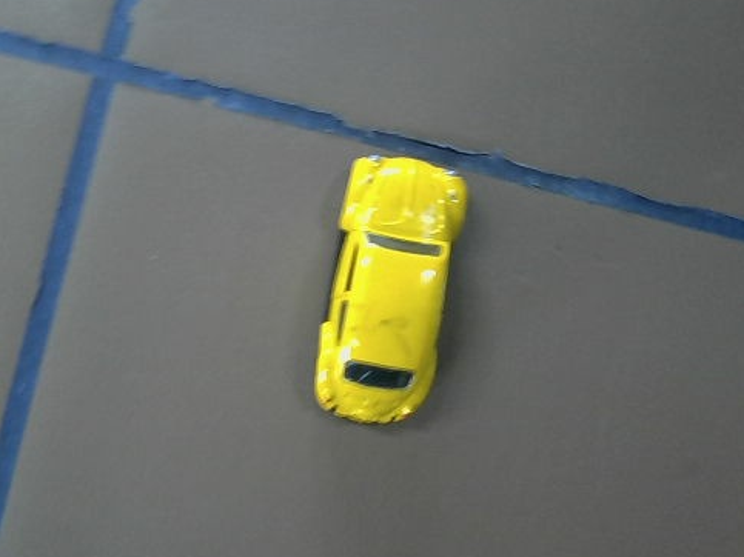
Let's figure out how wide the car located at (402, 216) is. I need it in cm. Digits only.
4.3
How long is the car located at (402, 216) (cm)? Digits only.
10.7
